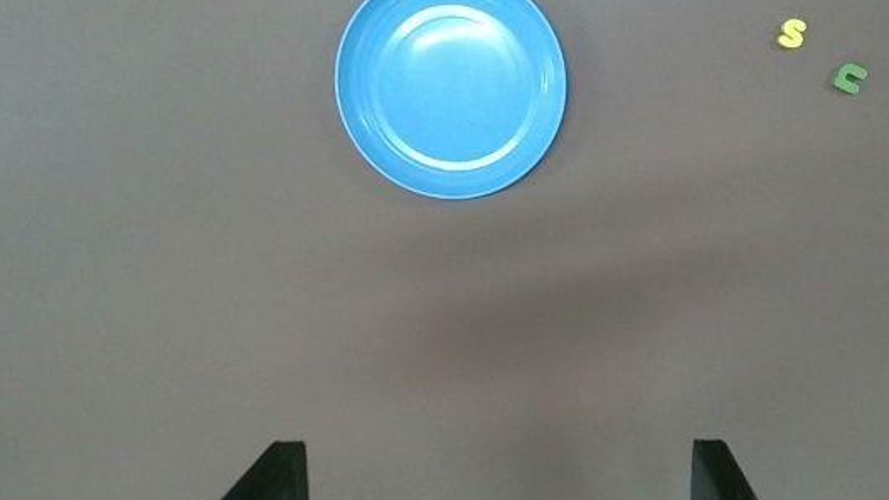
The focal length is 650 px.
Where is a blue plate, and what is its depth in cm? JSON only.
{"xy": [448, 64], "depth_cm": 57.1}
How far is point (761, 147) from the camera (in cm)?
59.3
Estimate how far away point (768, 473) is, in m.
0.671
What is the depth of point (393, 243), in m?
0.612
